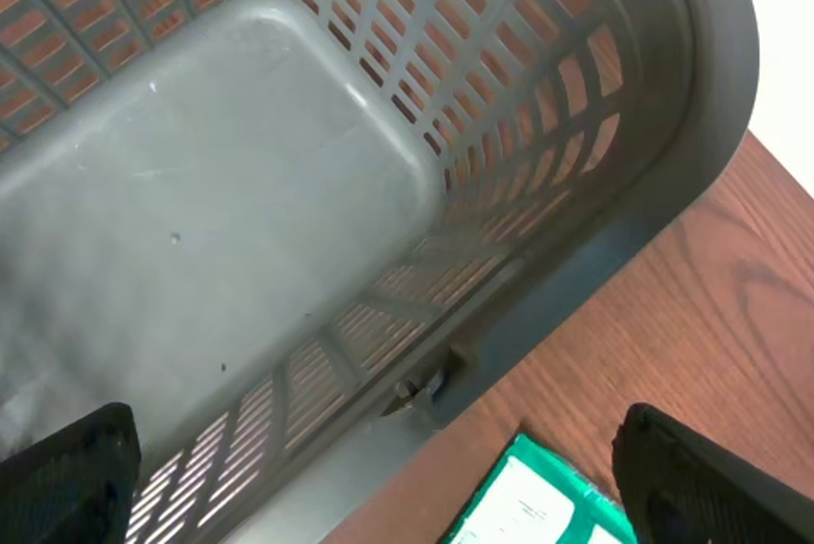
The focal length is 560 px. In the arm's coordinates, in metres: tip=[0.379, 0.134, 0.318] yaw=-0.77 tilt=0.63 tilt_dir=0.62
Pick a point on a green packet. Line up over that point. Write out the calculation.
Green packet: at (535, 503)
Spot straight below the gripper: (316, 353)
Error right in the image ≈ 0.164 m
Error up in the image ≈ -0.109 m
Image right, in the arm's axes = (cos(yaw), sin(yaw)) = (cos(-0.77), sin(-0.77)) = (0.718, -0.696)
Image up, in the arm's axes = (-sin(yaw), cos(yaw)) = (0.696, 0.718)
Move = error right × image right + error up × image up = 0.164 × (0.718, -0.696) + (-0.109) × (0.696, 0.718) = (0.042, -0.192) m
New position = tip + move = (0.379, 0.134) + (0.042, -0.192) = (0.421, -0.058) m
Distance to move = √(0.042² + (-0.192)²) = 0.197 m
Lined up to begin with (within 0.02 m)? 0.197 ≥ 0.02, so no
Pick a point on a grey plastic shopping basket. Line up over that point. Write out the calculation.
Grey plastic shopping basket: at (225, 154)
Spot straight below the gripper: (316, 353)
Error right in the image ≈ -0.072 m
Error up in the image ≈ 0.146 m
Image right, in the arm's axes = (cos(yaw), sin(yaw)) = (cos(-0.77), sin(-0.77)) = (0.718, -0.696)
Image up, in the arm's axes = (-sin(yaw), cos(yaw)) = (0.696, 0.718)
Move = error right × image right + error up × image up = -0.072 × (0.718, -0.696) + 0.146 × (0.696, 0.718) = (0.050, 0.155) m
New position = tip + move = (0.379, 0.134) + (0.050, 0.155) = (0.429, 0.289) m
Distance to move = √(0.050² + 0.155²) = 0.163 m
Lined up to begin with (within 0.02 m)? 0.163 ≥ 0.02, so no
